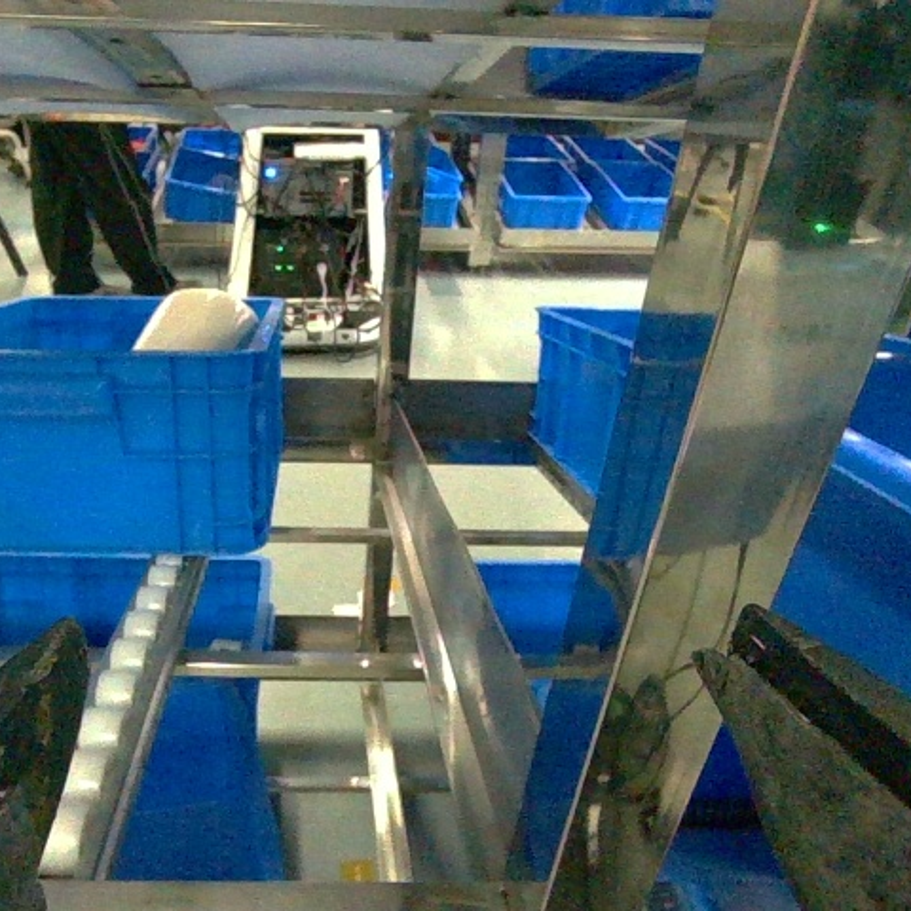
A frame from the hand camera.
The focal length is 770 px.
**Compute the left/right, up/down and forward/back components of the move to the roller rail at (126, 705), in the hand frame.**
left: 5.3 inches; down: 10.9 inches; forward: 9.6 inches

